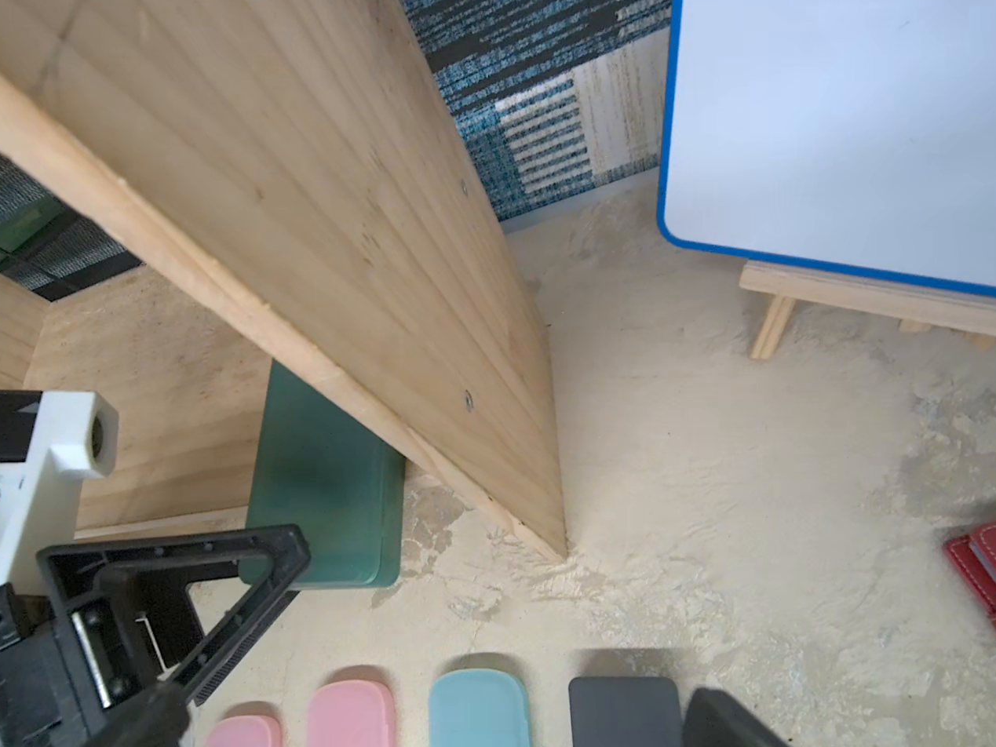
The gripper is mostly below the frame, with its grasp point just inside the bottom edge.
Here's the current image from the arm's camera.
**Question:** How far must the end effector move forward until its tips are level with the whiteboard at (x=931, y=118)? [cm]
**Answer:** about 23.0 centimetres

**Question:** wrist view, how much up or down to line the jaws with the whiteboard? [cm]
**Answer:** up by 9.7 centimetres

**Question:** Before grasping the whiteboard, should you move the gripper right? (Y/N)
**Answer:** Y

